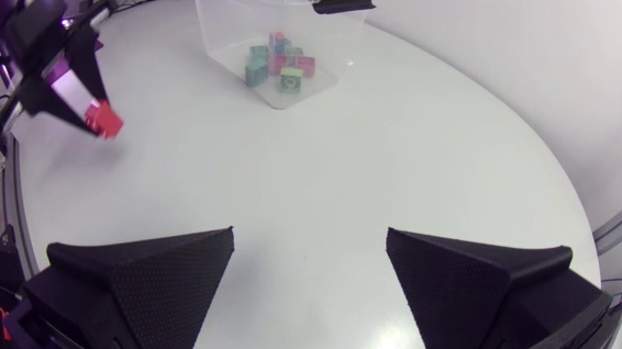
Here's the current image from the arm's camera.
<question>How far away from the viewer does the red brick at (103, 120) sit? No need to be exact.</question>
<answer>16 centimeters.</answer>
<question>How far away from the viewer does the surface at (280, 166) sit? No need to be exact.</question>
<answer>29 centimeters.</answer>
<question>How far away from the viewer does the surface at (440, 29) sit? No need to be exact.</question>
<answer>50 centimeters.</answer>
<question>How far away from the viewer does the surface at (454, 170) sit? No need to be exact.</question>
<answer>32 centimeters.</answer>
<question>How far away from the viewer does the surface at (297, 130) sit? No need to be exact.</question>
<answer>32 centimeters.</answer>
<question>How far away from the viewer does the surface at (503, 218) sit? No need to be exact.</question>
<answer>28 centimeters.</answer>
